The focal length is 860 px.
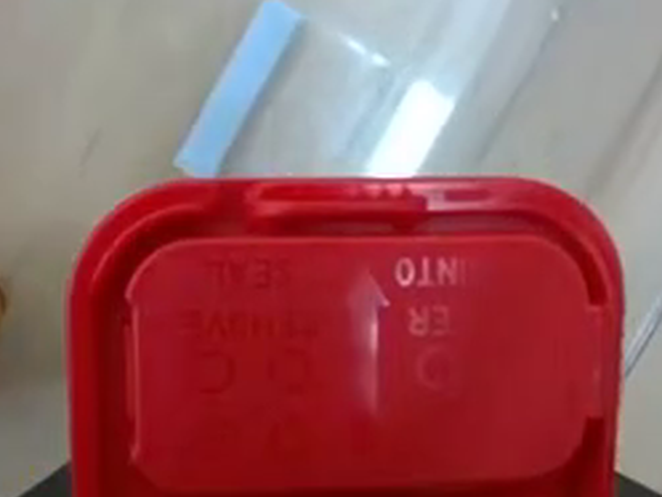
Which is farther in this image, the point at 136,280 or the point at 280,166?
the point at 280,166

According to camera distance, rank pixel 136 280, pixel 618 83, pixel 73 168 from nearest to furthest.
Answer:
pixel 136 280
pixel 73 168
pixel 618 83

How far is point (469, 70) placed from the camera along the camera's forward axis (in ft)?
0.669

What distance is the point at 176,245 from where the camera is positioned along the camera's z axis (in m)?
0.068

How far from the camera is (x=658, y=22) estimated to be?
21.1 cm

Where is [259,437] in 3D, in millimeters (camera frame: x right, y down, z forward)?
(-6, 15, 70)

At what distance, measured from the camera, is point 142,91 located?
191 mm

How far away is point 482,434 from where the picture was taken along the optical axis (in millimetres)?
73

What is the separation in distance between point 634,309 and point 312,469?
0.163m

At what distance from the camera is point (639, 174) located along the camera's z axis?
0.699 ft

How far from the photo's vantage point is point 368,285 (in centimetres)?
7.1

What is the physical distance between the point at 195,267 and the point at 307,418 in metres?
0.015

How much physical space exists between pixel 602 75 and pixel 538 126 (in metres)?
0.019

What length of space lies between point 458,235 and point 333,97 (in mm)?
129

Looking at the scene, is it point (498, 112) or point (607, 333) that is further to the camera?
point (498, 112)

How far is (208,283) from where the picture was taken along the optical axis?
0.225 feet

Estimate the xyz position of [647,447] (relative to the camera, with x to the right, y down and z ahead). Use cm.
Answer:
(7.8, 5.0, 21.9)

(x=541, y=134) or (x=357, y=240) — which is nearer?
(x=357, y=240)

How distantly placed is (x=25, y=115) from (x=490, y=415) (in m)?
0.147

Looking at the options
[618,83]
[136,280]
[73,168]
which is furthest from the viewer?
[618,83]

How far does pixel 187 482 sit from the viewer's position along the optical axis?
69 millimetres

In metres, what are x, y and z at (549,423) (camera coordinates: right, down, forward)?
(0.018, 0.015, 0.074)
